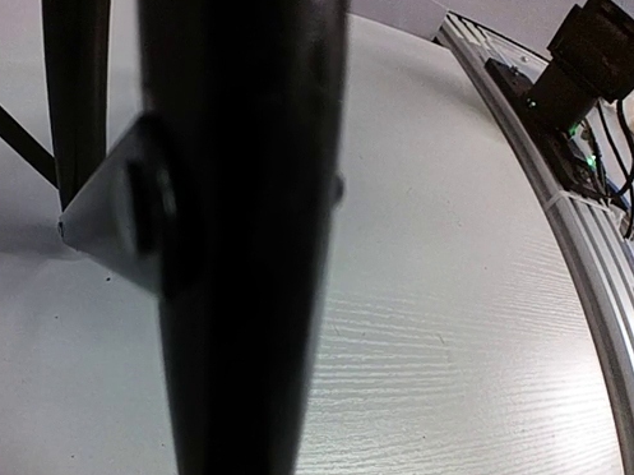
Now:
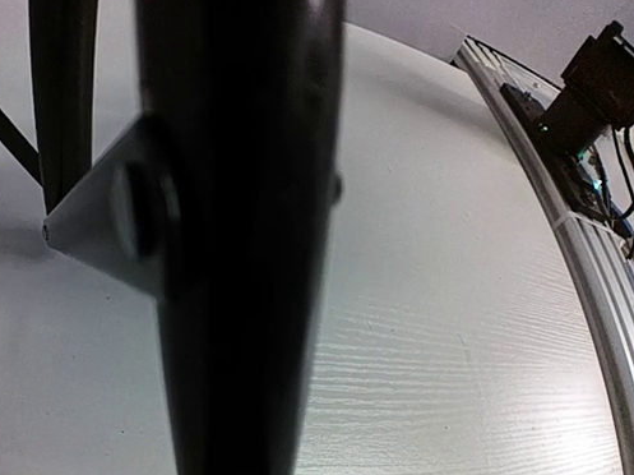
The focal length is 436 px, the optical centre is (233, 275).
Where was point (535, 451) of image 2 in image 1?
[525, 454]
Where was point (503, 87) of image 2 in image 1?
[488, 63]
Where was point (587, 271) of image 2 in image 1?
[582, 254]
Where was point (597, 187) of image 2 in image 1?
[591, 163]
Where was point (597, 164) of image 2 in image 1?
[590, 138]
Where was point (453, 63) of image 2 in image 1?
[435, 40]
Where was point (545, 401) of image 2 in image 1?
[536, 399]
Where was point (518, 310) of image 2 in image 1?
[506, 302]
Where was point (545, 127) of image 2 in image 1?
[533, 102]
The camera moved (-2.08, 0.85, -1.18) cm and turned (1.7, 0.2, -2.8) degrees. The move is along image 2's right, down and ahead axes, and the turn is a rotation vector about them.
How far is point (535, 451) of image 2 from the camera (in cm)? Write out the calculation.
In image 1: (525, 454)
Lens distortion: too large to triangulate
Depth ≈ 18.6 cm
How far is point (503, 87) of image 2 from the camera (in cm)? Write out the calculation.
In image 1: (488, 63)
Lens distortion: too large to triangulate
Depth ≈ 41.2 cm
